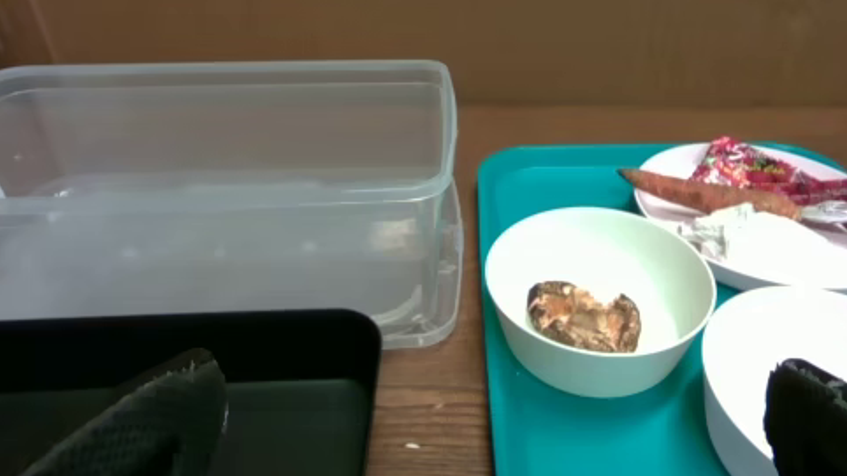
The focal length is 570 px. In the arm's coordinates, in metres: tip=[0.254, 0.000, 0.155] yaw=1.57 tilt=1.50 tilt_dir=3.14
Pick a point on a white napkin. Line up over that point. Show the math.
White napkin: pixel (733, 234)
Going straight down, the gripper lands: below the image
Gap right in the image: about 0.166 m
Gap up in the image: about 0.253 m
Image right, in the arm's axes = (cos(yaw), sin(yaw)) = (cos(1.57), sin(1.57)) = (0.001, 1.000)
Image up, in the arm's axes = (-sin(yaw), cos(yaw)) = (-1.000, 0.001)
Move = gap right * image right + gap up * image up = 0.166 * (0.001, 1.000) + 0.253 * (-1.000, 0.001) = (-0.253, 0.166) m
Target = tip + move = (0.254, 0.000) + (-0.253, 0.166) = (0.001, 0.166) m
Distance to move = sqrt((-0.253)^2 + 0.166^2) = 0.303 m
Lined up to begin with (within 0.02 m)? 0.303 >= 0.02, so no
